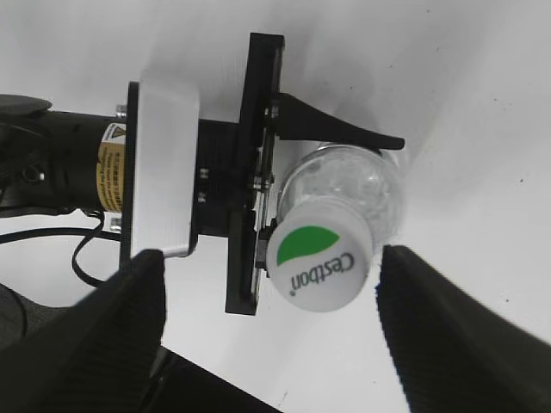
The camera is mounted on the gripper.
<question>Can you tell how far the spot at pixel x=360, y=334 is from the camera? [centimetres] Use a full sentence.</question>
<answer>The spot at pixel x=360, y=334 appears at a camera distance of 30.6 centimetres.</answer>
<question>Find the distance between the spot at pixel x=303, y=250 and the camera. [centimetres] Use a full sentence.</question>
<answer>Looking through the camera, the spot at pixel x=303, y=250 is about 11.8 centimetres away.</answer>
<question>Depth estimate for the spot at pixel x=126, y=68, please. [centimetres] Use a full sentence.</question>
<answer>From where the picture was taken, the spot at pixel x=126, y=68 is about 30.9 centimetres away.</answer>
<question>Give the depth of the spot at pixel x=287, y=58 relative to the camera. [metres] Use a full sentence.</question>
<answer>Looking through the camera, the spot at pixel x=287, y=58 is about 0.281 metres away.</answer>
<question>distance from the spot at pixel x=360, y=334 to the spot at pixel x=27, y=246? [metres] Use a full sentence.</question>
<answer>The segment joining the spot at pixel x=360, y=334 and the spot at pixel x=27, y=246 has a length of 0.280 metres.</answer>
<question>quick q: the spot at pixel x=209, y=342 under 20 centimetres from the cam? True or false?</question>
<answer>false</answer>
